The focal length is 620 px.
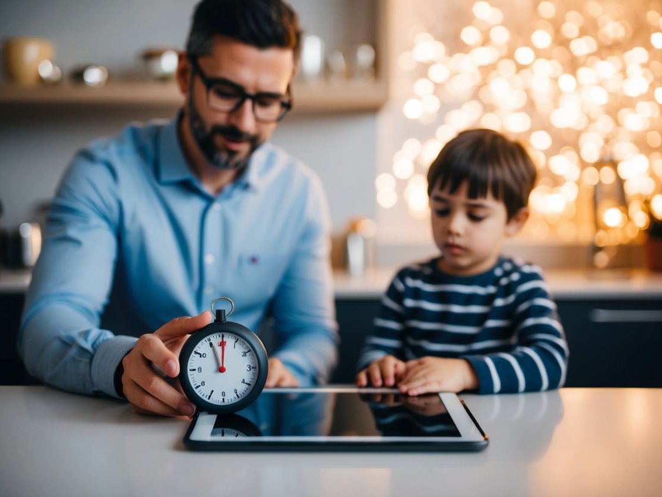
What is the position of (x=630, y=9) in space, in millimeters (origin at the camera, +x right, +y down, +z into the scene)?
(1383, -1102, 2845)

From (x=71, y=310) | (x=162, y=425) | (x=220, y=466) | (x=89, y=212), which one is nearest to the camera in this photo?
(x=220, y=466)

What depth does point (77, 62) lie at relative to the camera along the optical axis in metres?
2.77

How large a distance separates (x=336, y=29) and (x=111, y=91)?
3.34 ft

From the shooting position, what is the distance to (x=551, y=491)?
63cm

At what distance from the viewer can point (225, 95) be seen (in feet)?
4.73

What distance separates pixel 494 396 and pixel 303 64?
1.90 meters

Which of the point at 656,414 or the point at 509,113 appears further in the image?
the point at 509,113

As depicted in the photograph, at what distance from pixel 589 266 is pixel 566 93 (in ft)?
2.78

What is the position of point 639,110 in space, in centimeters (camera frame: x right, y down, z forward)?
(144, -64, 287)

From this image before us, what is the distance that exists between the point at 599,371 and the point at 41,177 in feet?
8.11

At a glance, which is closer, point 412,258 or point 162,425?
point 162,425

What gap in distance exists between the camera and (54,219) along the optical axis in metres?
1.42

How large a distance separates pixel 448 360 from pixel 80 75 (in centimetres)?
215

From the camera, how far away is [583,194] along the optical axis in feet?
9.41

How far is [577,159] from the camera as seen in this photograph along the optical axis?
2.87 m

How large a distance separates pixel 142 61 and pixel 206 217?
1.38 m

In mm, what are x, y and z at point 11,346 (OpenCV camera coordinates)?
(-1144, 351, 2205)

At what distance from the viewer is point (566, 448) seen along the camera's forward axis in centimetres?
75

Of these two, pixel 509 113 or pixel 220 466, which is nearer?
pixel 220 466

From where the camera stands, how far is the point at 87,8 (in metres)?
2.75

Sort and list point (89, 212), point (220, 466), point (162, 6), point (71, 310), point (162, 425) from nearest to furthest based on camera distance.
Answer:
point (220, 466)
point (162, 425)
point (71, 310)
point (89, 212)
point (162, 6)

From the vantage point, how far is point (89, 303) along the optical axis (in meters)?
1.24
